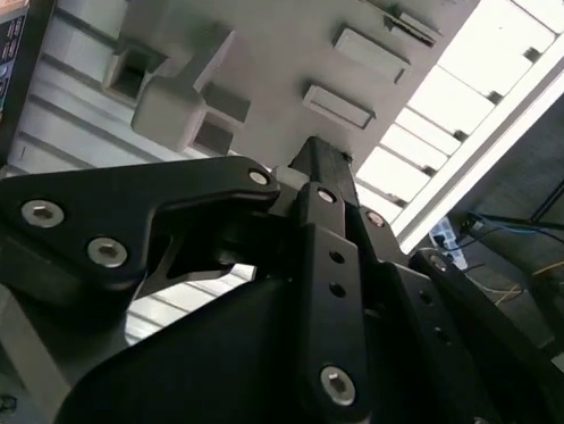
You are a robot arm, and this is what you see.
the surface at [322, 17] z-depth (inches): 12.3
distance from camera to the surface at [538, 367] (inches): 3.8
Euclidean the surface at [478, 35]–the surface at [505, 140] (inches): 3.6
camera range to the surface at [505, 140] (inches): 14.4
